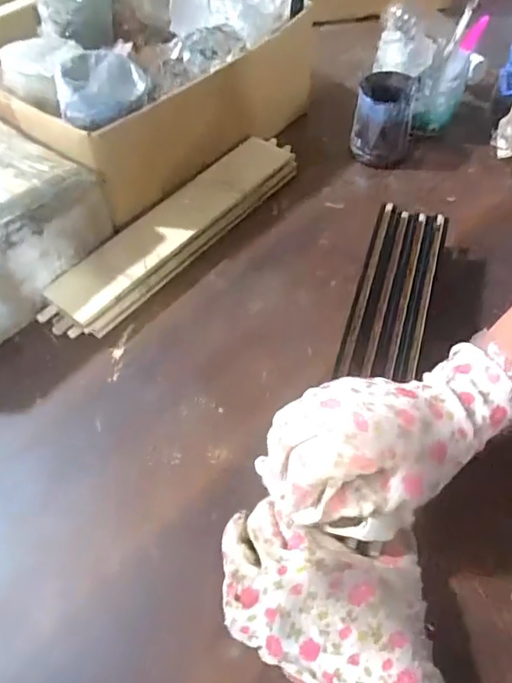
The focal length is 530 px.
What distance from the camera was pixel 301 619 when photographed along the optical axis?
11.60 inches

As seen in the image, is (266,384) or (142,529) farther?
(266,384)

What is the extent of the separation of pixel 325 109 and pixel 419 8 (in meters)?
0.320

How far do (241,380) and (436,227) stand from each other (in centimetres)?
22.2

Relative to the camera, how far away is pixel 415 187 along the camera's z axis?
57.3 cm

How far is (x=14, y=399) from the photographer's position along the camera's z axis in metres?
0.434

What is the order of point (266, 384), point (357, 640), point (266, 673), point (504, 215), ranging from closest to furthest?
point (357, 640), point (266, 673), point (266, 384), point (504, 215)

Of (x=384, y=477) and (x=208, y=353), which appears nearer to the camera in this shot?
(x=384, y=477)

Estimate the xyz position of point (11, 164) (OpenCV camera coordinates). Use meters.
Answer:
(-0.205, -0.149, 0.452)

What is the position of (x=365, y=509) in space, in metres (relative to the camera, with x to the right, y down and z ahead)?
(0.063, 0.095, 0.302)

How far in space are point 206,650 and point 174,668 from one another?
21 mm

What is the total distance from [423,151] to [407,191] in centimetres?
5.8

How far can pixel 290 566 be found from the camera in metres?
0.305

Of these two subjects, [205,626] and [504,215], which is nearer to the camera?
[205,626]

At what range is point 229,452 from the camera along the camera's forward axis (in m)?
0.402

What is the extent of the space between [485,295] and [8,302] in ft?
1.378

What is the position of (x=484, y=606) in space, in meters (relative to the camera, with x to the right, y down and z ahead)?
(0.145, 0.168, 0.336)

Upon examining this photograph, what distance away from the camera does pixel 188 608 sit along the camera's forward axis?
34.2cm

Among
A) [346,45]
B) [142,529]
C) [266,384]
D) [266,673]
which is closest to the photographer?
[266,673]

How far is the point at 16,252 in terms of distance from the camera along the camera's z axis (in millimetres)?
418

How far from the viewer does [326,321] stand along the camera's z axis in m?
0.475

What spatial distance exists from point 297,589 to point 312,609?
0.042 ft

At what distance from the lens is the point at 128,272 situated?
1.524 ft
